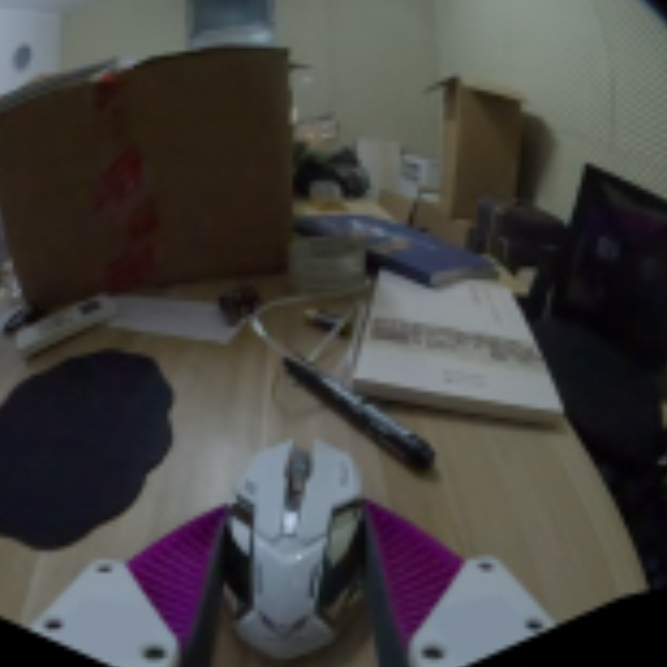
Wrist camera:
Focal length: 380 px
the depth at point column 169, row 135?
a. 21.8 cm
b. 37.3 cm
b
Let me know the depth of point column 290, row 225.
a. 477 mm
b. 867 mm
a
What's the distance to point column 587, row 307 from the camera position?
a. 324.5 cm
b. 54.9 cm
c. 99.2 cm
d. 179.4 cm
c
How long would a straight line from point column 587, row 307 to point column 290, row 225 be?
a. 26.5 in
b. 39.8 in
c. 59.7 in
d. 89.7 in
b
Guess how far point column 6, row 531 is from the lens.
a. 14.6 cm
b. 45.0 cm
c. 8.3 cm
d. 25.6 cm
a
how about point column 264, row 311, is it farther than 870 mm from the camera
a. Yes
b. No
b
